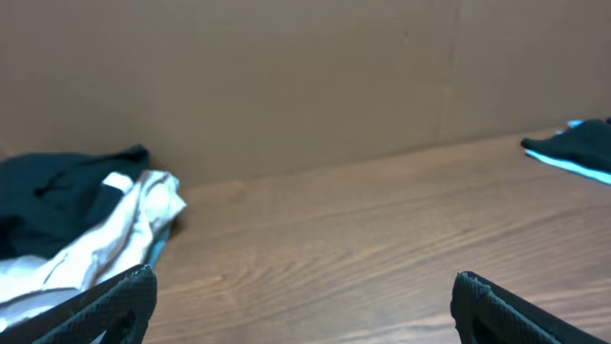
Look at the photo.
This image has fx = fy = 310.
Looking at this photo, is the point at x=572, y=234 or the point at x=430, y=313 farther from where the picture was taken?
point at x=572, y=234
Which of the two, the point at x=27, y=110 or the point at x=35, y=282, is further from the camera?
point at x=27, y=110
Can you tell how far the point at x=274, y=29 is from the camera in cm?
49.4
How much distance separates the camera from the point at x=221, y=255 in cm?
46.4
Range to the point at x=342, y=91 in cm?
57.7
Between the point at x=572, y=234 and the point at x=27, y=110, what's the distance in cm?
85.4
